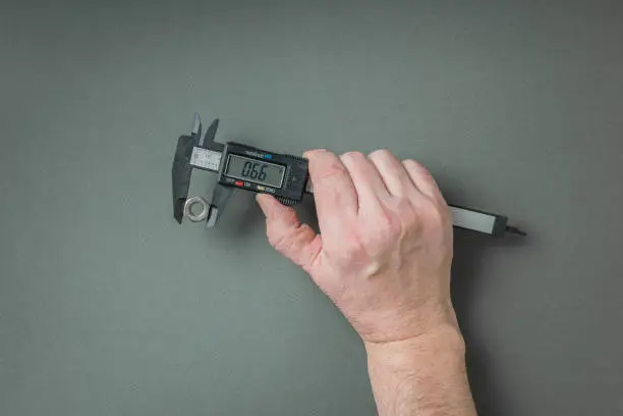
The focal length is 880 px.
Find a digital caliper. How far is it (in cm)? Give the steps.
Pixel: (267, 182)
Opposite edges: (175, 163), (523, 234)
Span in the image = √((523 - 175)² + (234 - 163)²) = 355 px
True span ≈ 24.3 cm
Depth = focal length · true span / span in the image = 880 · 24.3 / 355 = 60.2 cm
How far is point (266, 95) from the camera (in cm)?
65.5
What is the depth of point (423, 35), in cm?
66.2
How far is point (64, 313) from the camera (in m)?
0.638
